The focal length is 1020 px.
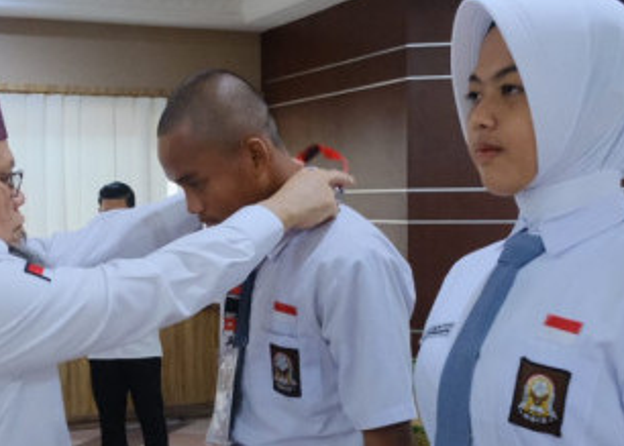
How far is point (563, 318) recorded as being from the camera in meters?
1.12

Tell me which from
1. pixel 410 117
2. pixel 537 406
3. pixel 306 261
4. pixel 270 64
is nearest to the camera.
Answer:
pixel 537 406

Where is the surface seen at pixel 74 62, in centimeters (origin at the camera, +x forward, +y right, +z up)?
(726, -168, 113)

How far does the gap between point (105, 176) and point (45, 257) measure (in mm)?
5360

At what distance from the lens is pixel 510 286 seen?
1212 millimetres

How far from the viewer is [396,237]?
651cm

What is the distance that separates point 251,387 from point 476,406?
588 millimetres

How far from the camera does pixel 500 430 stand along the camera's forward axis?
114 centimetres

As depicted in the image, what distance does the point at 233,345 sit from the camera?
175cm

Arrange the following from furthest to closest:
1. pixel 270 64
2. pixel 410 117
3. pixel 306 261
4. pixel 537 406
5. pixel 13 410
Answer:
pixel 270 64, pixel 410 117, pixel 306 261, pixel 13 410, pixel 537 406

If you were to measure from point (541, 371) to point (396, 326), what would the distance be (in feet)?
1.60

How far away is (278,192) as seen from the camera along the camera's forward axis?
1.59 m

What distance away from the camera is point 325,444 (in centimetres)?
161

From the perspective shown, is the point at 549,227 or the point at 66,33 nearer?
the point at 549,227

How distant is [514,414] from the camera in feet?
3.70

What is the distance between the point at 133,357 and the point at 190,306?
3.68 meters

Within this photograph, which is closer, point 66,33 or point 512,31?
point 512,31

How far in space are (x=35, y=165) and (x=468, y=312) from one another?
20.3 ft

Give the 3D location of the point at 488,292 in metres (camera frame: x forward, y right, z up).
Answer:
(1.23, 0.21, -0.08)

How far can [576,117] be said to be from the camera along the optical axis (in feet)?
3.80

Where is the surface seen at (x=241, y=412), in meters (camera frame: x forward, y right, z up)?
(1.69, -0.12, -0.32)

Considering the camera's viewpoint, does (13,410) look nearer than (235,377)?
Yes

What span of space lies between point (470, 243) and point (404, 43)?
51.0 inches
